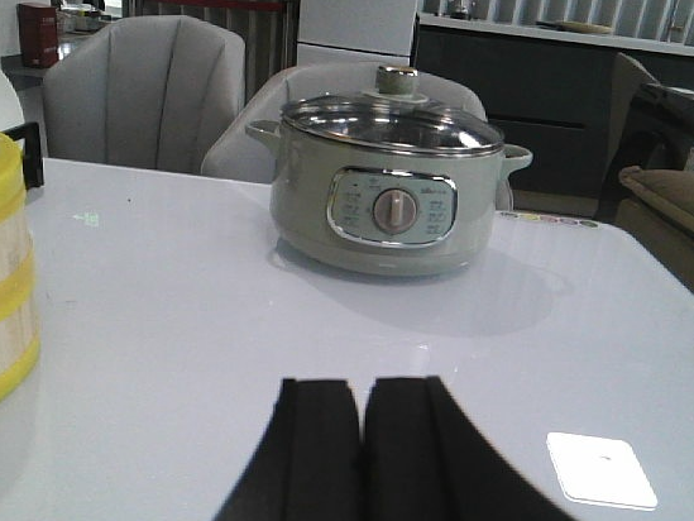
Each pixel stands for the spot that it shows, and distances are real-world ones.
The distance from the spot at pixel x=604, y=401 to the spot at pixel x=505, y=321 is 12.4 cm.
The real-world distance between the spot at pixel x=506, y=232 and the spot at pixel x=540, y=472 is approximately 45.9 cm.
Of the spot at pixel x=604, y=401 and the spot at pixel x=43, y=99, the one farther from the camera is the spot at pixel x=43, y=99.
Looking through the camera, the spot at pixel x=216, y=369 is about 46.2 cm away.
